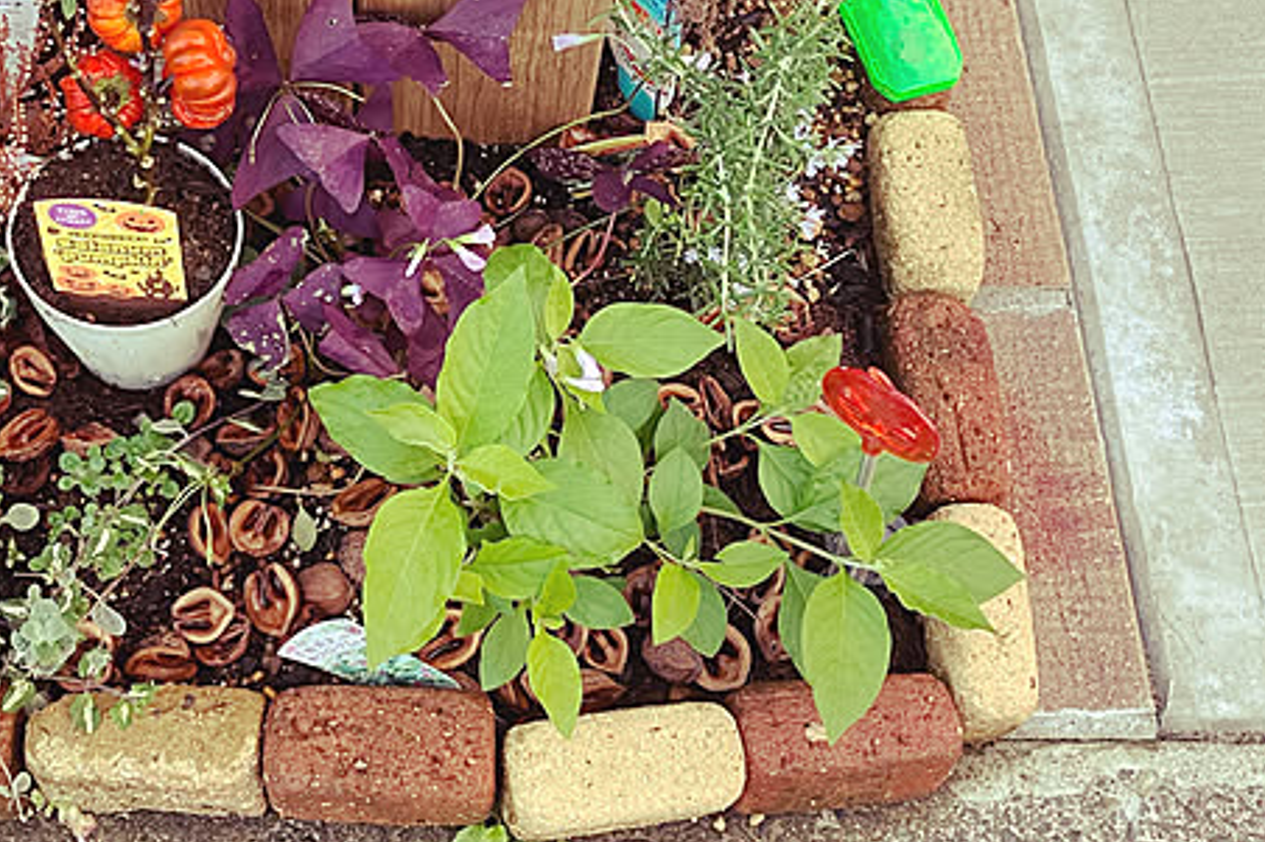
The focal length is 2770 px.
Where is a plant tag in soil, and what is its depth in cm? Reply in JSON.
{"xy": [351, 658], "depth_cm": 121.6}
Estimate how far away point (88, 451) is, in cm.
125.0
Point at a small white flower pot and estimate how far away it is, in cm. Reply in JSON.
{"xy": [146, 339], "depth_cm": 122.9}
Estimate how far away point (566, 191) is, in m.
1.36
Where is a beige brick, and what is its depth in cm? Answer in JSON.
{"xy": [622, 770], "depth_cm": 120.5}
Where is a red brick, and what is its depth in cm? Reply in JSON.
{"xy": [1067, 524], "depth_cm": 130.7}
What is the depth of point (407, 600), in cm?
103.9
